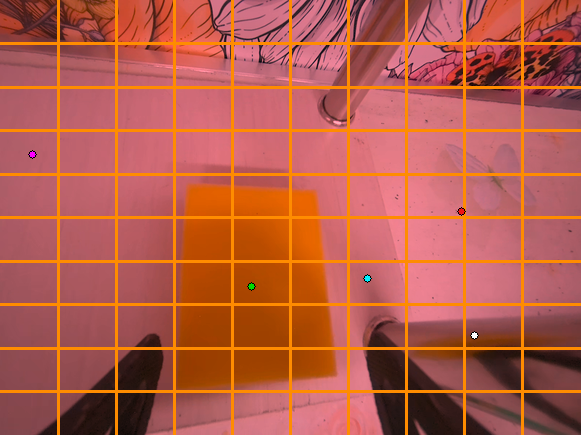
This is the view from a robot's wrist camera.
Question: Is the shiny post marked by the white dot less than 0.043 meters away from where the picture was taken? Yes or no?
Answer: no

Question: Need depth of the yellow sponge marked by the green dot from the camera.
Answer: The camera sees the yellow sponge marked by the green dot at a depth of 0.114 meters.

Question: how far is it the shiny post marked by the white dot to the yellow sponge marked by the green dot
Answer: The shiny post marked by the white dot and the yellow sponge marked by the green dot sit about 0.087 meters from each other.

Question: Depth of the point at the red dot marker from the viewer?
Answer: The distance from the camera to the point at the red dot marker comes out to 0.288 meters.

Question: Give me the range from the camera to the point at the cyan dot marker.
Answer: The point at the cyan dot marker appears at a camera distance of 0.160 meters.

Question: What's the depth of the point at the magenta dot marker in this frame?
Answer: The camera sees the point at the magenta dot marker at a depth of 0.128 meters.

